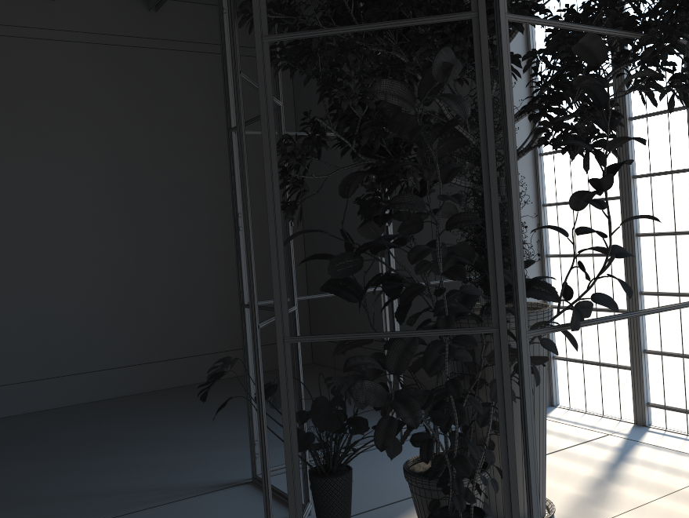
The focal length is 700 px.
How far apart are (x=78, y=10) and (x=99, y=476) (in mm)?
4899

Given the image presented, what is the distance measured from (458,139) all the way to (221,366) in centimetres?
160

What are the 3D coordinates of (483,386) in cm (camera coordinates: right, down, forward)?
(69, 64, 348)

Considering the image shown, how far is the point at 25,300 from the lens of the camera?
22.9 feet

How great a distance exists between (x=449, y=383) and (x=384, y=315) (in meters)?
2.35

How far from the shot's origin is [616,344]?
5267 millimetres

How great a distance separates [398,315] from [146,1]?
5876mm

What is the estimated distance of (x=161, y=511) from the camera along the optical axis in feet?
13.4

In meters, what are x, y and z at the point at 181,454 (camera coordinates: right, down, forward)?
(-1.22, 1.45, 5.20)

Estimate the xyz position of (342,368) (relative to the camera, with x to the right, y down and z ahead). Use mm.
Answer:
(-27, 1266, 8065)

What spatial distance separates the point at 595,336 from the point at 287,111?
4.73 metres

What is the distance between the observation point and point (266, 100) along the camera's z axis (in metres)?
2.51

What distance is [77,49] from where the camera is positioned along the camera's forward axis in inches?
285

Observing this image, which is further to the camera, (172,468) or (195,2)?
(195,2)

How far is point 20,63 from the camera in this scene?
696cm

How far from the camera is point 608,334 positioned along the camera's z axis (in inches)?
210

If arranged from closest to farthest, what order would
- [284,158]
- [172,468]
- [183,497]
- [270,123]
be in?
[270,123], [284,158], [183,497], [172,468]

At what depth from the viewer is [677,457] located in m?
4.39

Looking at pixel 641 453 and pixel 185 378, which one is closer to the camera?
pixel 641 453

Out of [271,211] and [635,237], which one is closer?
[271,211]

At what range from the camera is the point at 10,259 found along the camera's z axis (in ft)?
22.6

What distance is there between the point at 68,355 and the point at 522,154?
5.51 metres

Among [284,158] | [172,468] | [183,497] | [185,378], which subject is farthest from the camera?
[185,378]
